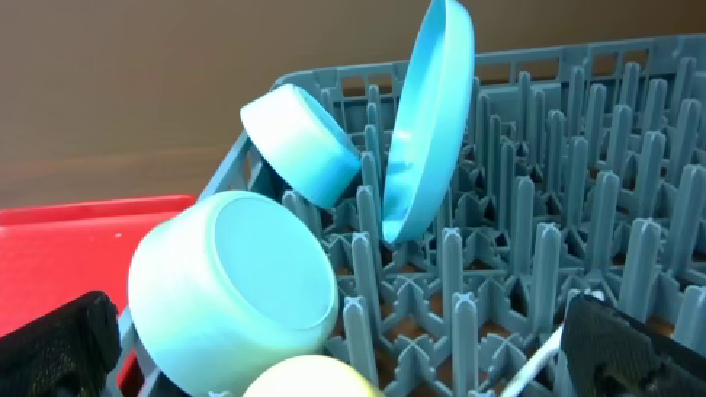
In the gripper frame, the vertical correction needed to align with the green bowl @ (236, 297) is 8 cm down.
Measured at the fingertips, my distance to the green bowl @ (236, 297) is 14 cm.
